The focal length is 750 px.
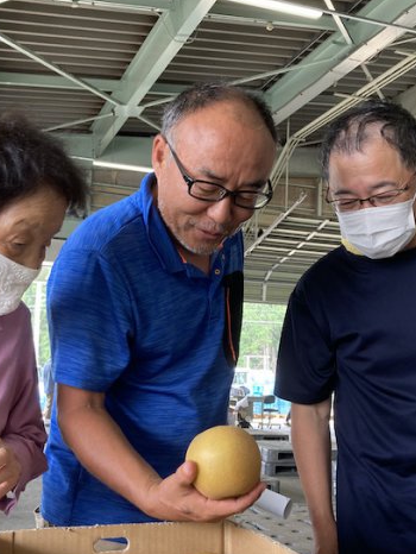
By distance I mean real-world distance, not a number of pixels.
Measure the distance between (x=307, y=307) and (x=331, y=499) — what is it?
0.51 m

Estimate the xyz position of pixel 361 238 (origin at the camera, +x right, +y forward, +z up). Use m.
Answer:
(0.37, 1.84, 0.09)

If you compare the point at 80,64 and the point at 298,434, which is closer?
the point at 298,434

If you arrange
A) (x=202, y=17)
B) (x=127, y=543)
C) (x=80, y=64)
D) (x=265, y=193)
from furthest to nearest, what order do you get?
(x=80, y=64) > (x=202, y=17) > (x=265, y=193) > (x=127, y=543)

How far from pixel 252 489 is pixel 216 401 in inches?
17.0

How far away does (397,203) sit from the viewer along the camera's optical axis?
1.80 meters

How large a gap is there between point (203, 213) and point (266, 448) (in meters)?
6.45

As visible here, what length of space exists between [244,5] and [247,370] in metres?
14.7

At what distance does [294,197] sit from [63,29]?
5424 millimetres

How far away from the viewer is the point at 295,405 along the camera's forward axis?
202cm

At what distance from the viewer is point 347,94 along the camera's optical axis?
896cm

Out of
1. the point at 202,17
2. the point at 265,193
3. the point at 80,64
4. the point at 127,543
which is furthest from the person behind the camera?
the point at 80,64

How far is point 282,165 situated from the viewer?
10.1 meters

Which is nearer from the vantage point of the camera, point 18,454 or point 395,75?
point 18,454

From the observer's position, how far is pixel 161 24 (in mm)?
7058

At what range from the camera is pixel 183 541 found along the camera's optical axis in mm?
1213

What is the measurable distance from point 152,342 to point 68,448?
311mm

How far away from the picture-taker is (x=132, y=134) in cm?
1057

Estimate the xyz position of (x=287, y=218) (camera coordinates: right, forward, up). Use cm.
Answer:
(125, 1202, 92)

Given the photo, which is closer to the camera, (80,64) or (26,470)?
(26,470)

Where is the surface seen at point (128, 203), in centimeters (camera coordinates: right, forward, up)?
(-17, 163, 16)

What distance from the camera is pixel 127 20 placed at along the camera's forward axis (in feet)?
23.4

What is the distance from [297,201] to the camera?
36.6 ft
